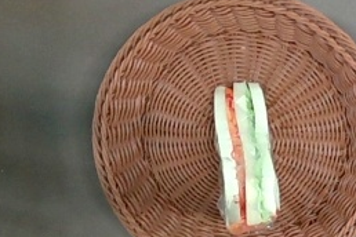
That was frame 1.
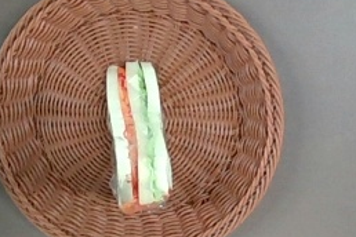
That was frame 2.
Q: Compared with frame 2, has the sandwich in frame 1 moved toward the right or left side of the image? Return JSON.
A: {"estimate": "right"}
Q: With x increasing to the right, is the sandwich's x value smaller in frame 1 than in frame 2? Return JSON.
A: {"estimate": "no"}
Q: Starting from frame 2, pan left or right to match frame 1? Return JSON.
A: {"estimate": "left"}
